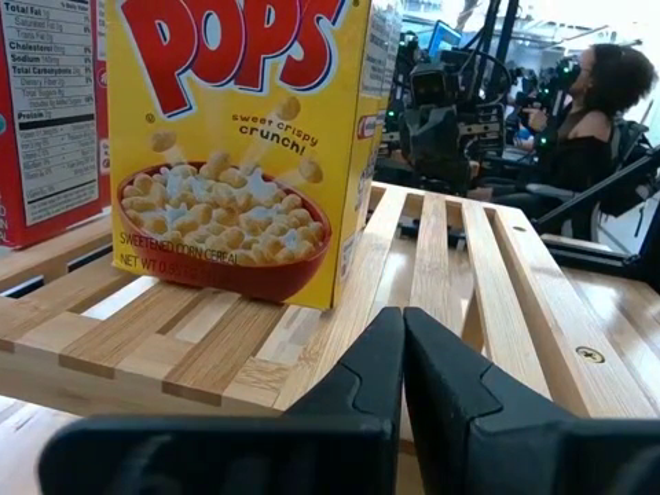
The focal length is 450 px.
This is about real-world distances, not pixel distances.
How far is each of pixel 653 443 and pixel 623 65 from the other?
232.1 cm

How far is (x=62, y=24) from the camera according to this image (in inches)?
6.12

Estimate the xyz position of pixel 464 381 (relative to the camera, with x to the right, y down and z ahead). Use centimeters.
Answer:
(2.1, 2.1, 6.7)

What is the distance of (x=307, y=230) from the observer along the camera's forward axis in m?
0.136

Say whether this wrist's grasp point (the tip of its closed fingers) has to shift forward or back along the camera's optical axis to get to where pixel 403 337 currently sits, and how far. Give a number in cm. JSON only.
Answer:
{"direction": "back", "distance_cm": 2.2}

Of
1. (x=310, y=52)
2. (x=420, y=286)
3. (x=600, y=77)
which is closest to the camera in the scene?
(x=310, y=52)

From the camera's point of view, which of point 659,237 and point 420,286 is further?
point 659,237

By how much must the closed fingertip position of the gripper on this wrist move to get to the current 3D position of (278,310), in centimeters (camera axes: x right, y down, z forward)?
(-3.5, 0.0, 3.4)

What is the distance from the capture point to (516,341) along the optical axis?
0.138 metres

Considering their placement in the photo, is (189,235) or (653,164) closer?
(189,235)

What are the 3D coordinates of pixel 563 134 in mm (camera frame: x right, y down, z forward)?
(1088, -531, 1994)

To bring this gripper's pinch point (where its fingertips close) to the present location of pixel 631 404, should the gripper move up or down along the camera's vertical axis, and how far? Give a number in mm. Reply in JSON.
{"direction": "down", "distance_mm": 22}

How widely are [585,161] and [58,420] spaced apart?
218.8 cm

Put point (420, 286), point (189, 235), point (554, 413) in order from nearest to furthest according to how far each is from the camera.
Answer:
1. point (554, 413)
2. point (189, 235)
3. point (420, 286)

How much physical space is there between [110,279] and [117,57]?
6.8 centimetres

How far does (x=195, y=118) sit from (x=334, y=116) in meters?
0.041

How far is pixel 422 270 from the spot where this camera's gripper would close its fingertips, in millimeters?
83

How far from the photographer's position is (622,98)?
188.3cm

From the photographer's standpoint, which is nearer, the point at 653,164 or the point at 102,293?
the point at 102,293

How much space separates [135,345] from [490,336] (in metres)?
0.103

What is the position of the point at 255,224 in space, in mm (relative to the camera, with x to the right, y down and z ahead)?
(-23, -7, 139)

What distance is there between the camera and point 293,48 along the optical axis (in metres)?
0.119

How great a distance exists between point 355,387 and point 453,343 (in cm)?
2.5

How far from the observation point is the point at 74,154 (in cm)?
17.4

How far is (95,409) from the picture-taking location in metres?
0.117

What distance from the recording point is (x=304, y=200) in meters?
0.133

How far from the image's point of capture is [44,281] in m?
0.156
